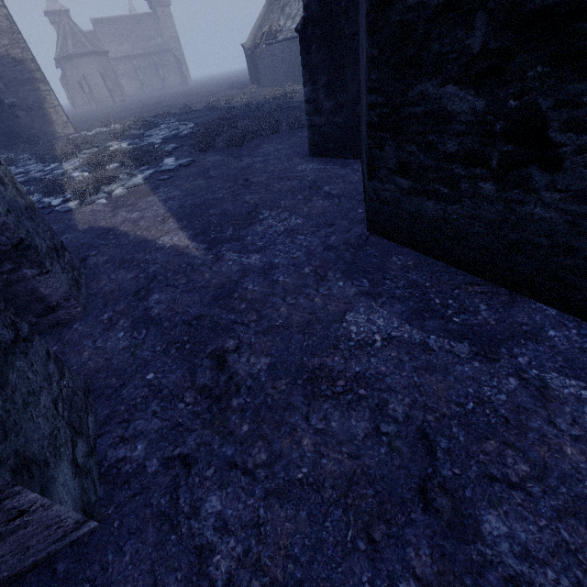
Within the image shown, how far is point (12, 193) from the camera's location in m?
2.92

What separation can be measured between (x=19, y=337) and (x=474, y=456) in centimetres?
276

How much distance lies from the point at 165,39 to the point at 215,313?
3348 inches

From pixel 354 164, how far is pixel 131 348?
5104mm

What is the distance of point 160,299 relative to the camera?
3.26 m

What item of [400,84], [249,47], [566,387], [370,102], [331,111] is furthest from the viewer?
[249,47]

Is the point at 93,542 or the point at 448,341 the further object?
the point at 448,341

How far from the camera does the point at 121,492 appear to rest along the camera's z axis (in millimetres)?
1763

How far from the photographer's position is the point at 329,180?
533 cm

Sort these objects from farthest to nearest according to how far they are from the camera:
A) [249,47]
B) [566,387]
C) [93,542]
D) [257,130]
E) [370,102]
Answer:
[249,47] → [257,130] → [370,102] → [566,387] → [93,542]

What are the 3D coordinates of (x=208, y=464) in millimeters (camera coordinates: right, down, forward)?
(-523, 1054, 1808)

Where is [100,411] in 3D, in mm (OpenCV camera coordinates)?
(-1470, 897, 2234)

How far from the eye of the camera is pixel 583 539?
4.28 ft

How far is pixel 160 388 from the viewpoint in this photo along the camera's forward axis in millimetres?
2311

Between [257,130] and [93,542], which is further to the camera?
[257,130]

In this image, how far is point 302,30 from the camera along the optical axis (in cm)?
530

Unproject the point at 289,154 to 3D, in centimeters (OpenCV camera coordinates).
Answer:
(-10, -338, 715)

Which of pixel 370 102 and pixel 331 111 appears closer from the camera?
pixel 370 102

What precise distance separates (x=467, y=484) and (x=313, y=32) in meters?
6.71

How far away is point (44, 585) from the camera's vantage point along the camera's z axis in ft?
4.84

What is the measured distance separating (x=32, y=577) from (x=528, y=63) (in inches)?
156

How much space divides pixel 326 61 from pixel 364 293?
488 centimetres

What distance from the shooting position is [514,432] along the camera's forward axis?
168 cm
